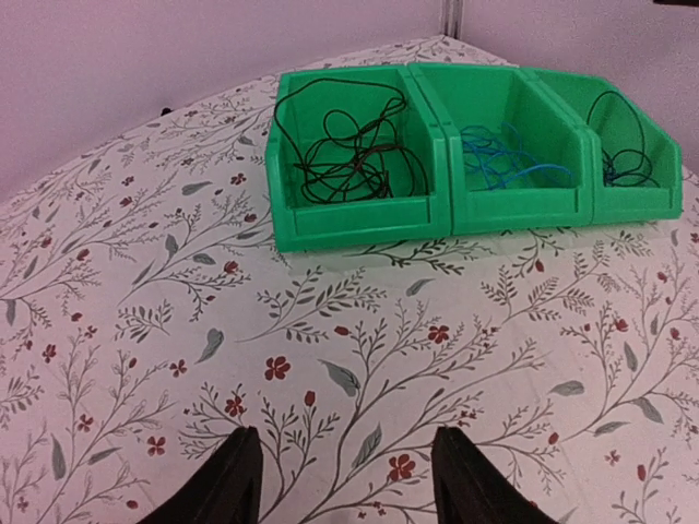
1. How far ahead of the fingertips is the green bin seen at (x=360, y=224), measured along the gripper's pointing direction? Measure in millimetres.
171 millimetres ahead.
